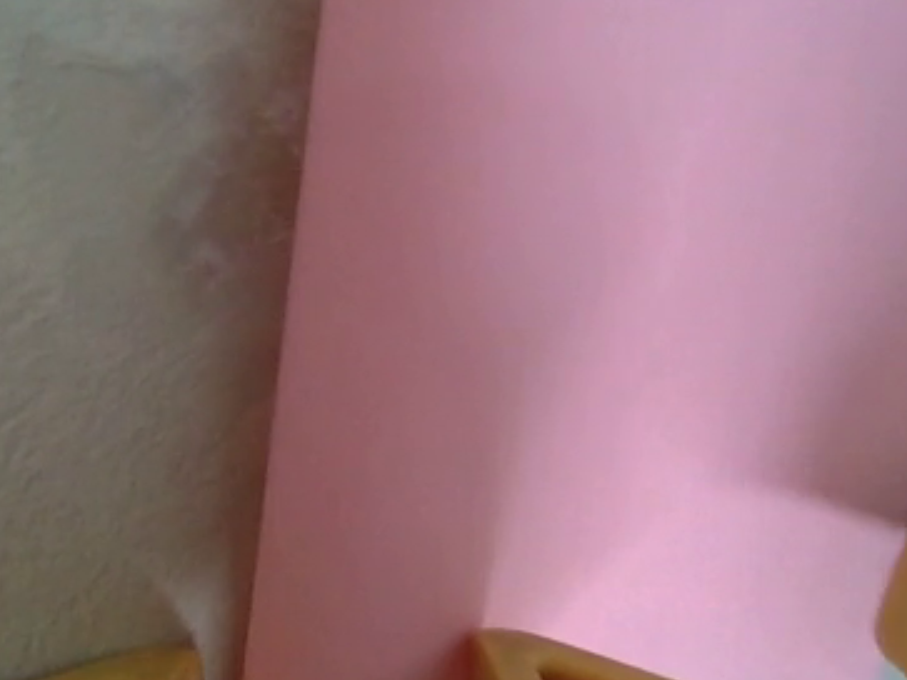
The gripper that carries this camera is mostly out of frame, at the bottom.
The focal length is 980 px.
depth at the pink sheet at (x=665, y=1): 0.090 m.
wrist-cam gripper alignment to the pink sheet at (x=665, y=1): Right: 0.032 m, up: 0.059 m.
